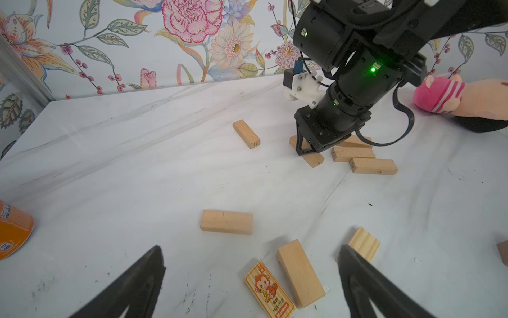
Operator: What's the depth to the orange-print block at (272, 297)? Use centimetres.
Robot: It's roughly 20.3 centimetres from the lens.
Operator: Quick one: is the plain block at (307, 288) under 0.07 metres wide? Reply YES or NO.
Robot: YES
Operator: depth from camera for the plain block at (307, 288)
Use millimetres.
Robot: The depth is 196 millimetres.
